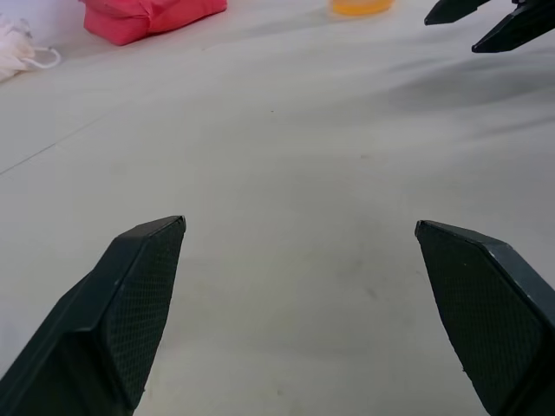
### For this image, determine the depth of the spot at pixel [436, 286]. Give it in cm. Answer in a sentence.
From the lens, the spot at pixel [436, 286] is about 9 cm away.

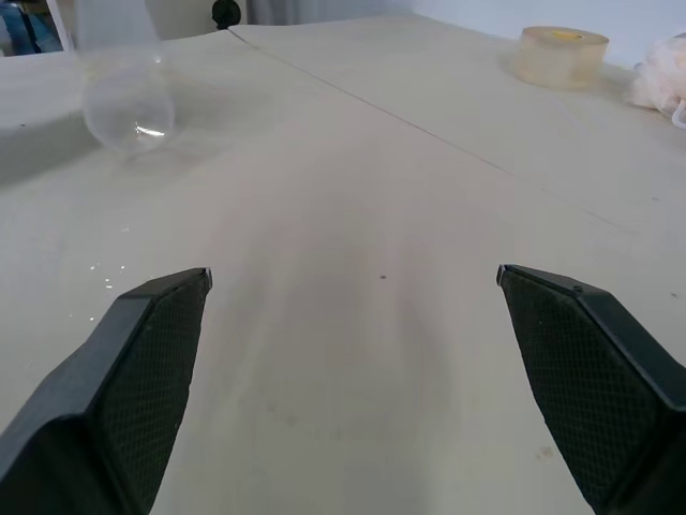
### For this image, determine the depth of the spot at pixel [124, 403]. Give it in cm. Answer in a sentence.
From the lens, the spot at pixel [124, 403] is about 6 cm away.

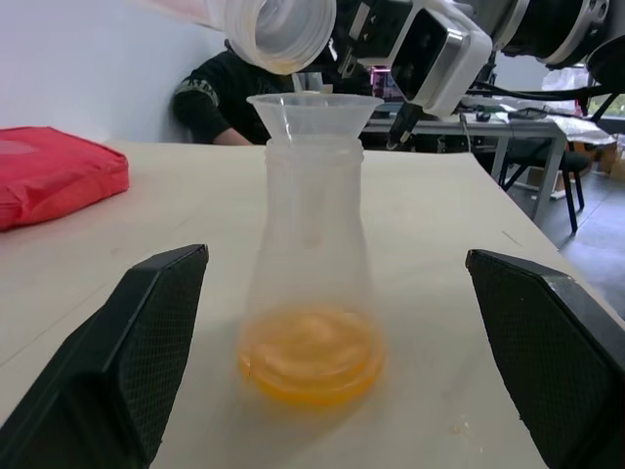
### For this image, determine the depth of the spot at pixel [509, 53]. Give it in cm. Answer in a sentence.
From the lens, the spot at pixel [509, 53] is about 28 cm away.

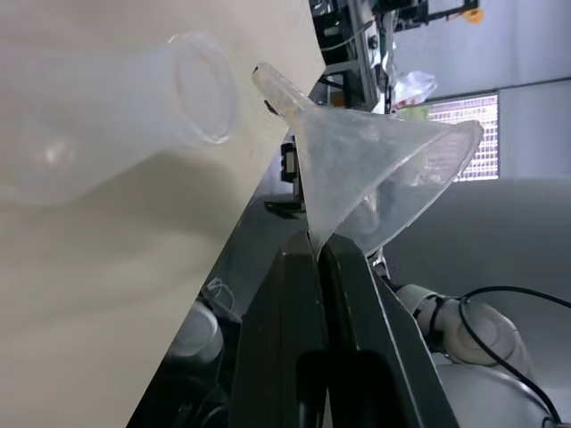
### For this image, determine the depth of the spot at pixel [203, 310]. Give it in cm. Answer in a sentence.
From the lens, the spot at pixel [203, 310] is about 57 cm away.

